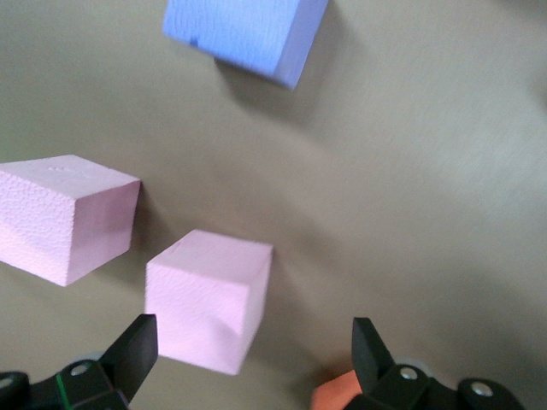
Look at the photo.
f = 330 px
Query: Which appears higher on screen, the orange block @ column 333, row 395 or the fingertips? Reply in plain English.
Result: In the camera image, the fingertips appear higher than the orange block @ column 333, row 395.
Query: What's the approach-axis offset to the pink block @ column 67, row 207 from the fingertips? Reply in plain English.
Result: Only counting the approach direction, the pink block @ column 67, row 207 is forward of the fingertip plane by 2.6 cm.
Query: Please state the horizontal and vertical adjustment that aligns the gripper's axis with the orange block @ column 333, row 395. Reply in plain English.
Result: Aligning the claw with the orange block @ column 333, row 395 in gripper coordinates takes 5.1 cm right and 7.4 cm down.
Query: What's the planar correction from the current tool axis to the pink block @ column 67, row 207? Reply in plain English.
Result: To center the pink block @ column 67, row 207 on the tool axis, the gripper moves 10.7 cm left and 6.1 cm up.
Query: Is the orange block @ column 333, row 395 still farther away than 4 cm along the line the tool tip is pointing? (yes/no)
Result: yes
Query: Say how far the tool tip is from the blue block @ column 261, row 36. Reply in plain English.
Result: The separation between the fingertips and the blue block @ column 261, row 36 measures 14.0 cm.
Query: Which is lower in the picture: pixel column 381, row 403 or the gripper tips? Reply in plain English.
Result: In the picture, pixel column 381, row 403 appears lower than the gripper tips.
